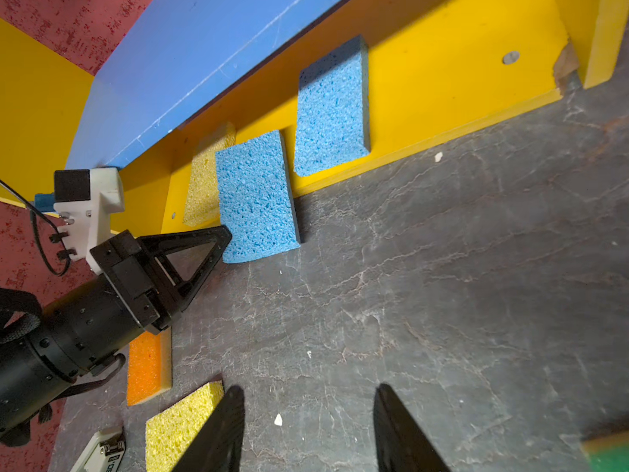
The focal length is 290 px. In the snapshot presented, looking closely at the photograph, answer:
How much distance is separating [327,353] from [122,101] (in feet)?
0.958

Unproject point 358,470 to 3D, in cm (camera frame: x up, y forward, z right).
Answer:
(-15.1, 20.0, 3.0)

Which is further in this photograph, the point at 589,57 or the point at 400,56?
the point at 400,56

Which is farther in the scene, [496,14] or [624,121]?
[496,14]

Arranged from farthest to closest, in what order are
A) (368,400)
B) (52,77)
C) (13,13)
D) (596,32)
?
(13,13)
(52,77)
(368,400)
(596,32)

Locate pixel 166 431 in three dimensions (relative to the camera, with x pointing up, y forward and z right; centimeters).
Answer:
(-19.4, 30.1, -15.8)

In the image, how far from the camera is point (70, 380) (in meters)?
0.199

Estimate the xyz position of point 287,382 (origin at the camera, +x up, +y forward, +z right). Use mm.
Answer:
(-119, 251, -24)

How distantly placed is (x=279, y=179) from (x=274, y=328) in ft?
0.444

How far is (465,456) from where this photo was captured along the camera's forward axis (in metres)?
0.170

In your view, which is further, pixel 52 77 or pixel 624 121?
pixel 52 77

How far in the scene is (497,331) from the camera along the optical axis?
17.8cm

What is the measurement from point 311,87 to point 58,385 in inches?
12.34

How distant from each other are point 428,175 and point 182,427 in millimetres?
323

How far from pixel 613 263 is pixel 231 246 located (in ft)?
0.877

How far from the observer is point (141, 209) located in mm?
425

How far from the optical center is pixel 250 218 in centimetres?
28.1

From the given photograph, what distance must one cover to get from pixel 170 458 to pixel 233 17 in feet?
1.196

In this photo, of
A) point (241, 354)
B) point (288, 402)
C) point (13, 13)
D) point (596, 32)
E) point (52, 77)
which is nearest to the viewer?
point (596, 32)

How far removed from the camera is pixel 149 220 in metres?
0.432

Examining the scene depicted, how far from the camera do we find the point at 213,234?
0.275m

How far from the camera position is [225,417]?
7.7 centimetres

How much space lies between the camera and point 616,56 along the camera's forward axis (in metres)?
0.169
